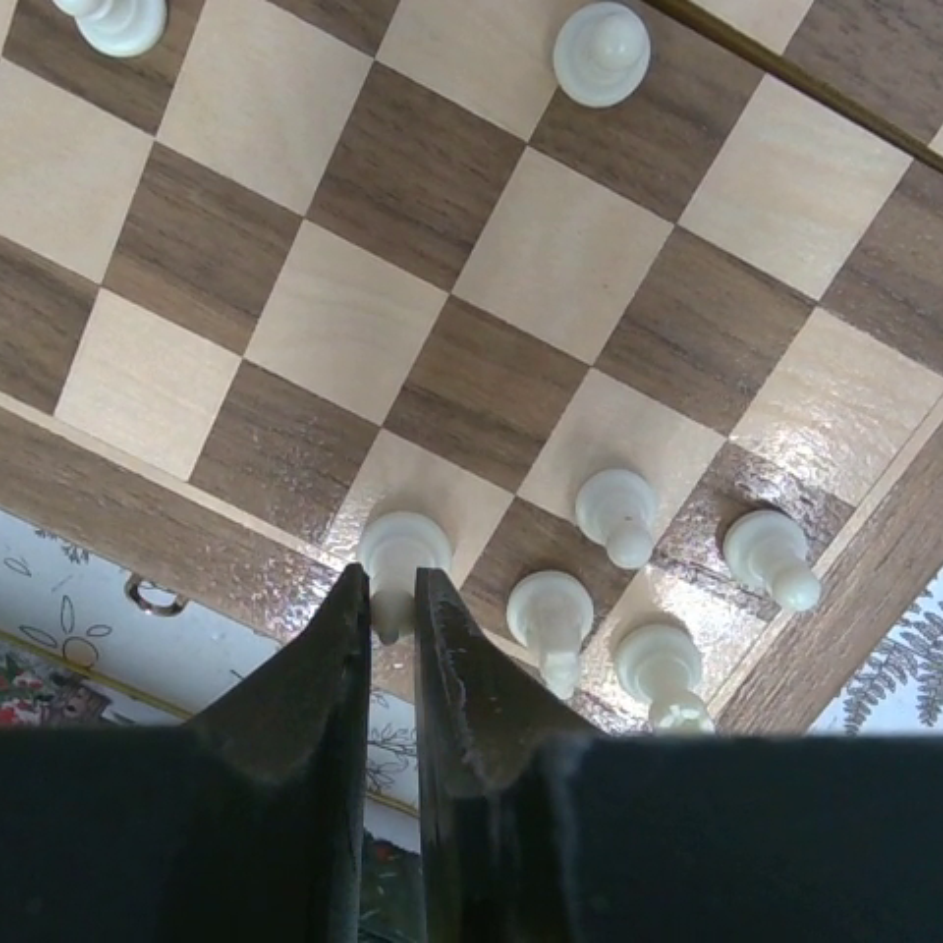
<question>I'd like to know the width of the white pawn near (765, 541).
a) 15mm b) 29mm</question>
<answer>a)</answer>
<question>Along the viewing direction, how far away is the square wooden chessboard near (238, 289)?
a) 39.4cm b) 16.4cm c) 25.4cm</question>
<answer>b)</answer>
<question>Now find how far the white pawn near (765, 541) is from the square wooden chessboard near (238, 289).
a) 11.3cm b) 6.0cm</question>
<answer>a)</answer>
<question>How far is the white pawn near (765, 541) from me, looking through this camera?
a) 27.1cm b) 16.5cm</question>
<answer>b)</answer>
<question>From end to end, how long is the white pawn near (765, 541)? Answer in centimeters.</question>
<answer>2.1cm</answer>
